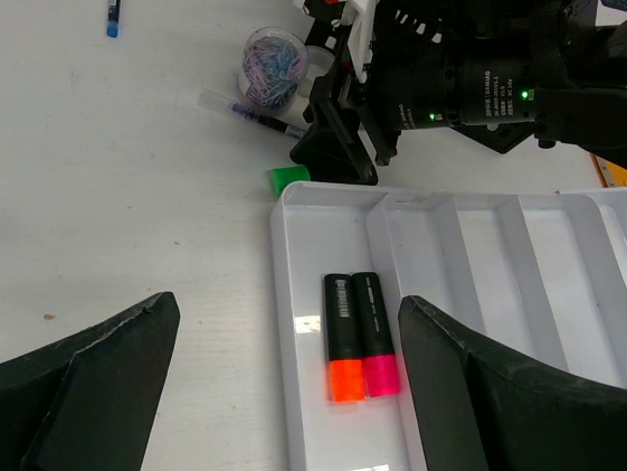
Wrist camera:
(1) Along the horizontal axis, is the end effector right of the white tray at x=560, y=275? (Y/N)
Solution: N
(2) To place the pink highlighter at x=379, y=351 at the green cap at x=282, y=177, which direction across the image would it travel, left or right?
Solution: Left
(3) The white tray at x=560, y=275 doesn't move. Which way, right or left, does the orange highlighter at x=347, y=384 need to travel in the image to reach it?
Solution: Right
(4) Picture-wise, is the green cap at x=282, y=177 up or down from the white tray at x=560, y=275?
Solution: Up
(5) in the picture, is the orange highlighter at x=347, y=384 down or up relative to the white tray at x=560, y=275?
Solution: Down
